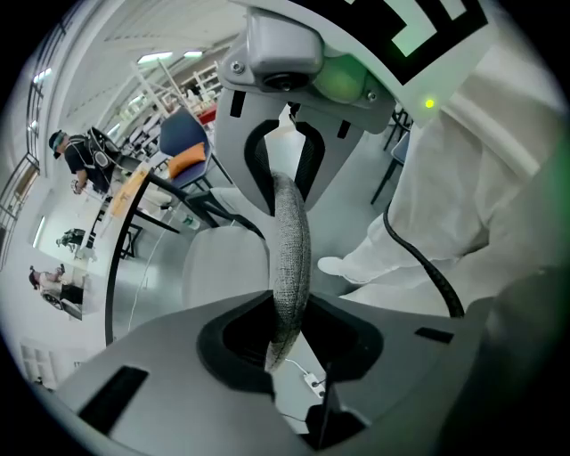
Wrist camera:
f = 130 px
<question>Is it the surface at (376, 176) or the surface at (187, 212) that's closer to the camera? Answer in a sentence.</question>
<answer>In the depth comparison of the surface at (376, 176) and the surface at (187, 212), the closer one is the surface at (376, 176).</answer>
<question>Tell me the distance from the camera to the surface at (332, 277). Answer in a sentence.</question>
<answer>The depth of the surface at (332, 277) is 794 mm.</answer>
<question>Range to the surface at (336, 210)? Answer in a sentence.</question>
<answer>From the lens, the surface at (336, 210) is about 973 mm away.</answer>
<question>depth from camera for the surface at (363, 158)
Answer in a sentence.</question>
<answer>From the look of it, the surface at (363, 158) is 1135 mm from the camera.</answer>
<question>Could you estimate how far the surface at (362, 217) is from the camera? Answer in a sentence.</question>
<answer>The surface at (362, 217) lies at roughly 911 mm from the camera.</answer>
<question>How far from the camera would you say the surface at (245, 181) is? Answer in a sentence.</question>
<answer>The depth at the surface at (245, 181) is 96 mm.</answer>
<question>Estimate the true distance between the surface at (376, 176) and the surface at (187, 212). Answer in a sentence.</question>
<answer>Measured in 3D, the distance from the surface at (376, 176) to the surface at (187, 212) is 1944 mm.</answer>
